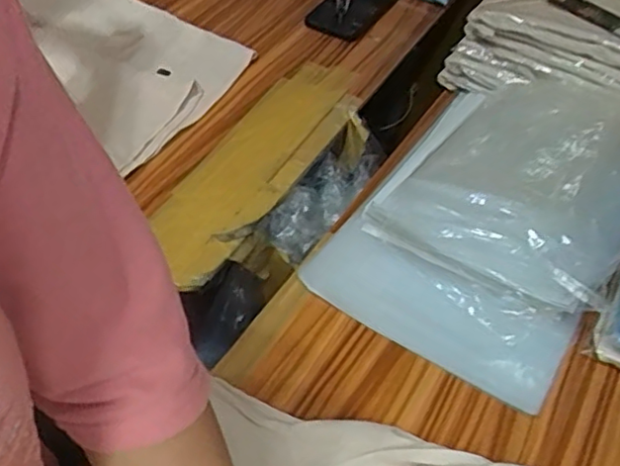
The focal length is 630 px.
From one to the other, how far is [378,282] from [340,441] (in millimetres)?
176

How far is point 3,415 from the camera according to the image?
203 millimetres

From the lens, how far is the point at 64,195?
262mm

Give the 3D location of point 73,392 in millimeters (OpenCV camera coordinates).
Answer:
(-111, 75, 285)

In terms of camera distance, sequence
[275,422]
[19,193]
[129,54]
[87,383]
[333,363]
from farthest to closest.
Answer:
[129,54] → [333,363] → [275,422] → [87,383] → [19,193]

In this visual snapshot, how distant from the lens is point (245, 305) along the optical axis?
0.723 m

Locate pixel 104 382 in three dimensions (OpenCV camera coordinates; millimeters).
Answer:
(-98, 71, 290)

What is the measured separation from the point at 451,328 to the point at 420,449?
142mm

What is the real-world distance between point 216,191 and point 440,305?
262 mm

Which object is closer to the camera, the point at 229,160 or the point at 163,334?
the point at 163,334

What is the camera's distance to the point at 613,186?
61.3 cm

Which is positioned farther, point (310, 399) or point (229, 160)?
point (229, 160)

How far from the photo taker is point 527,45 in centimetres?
76.4

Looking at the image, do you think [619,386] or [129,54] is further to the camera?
[129,54]

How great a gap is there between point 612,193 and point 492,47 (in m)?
0.268

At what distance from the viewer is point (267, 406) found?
48.2 cm

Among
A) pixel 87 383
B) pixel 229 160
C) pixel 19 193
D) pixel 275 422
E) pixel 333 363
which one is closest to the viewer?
pixel 19 193

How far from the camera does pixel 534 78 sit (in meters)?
0.781

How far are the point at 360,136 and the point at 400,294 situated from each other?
26.1cm

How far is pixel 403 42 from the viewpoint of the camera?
1001mm

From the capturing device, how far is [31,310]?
253 millimetres

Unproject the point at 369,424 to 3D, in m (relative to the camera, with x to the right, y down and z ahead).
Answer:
(0.044, 0.145, 0.471)

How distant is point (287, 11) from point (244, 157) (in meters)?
0.480
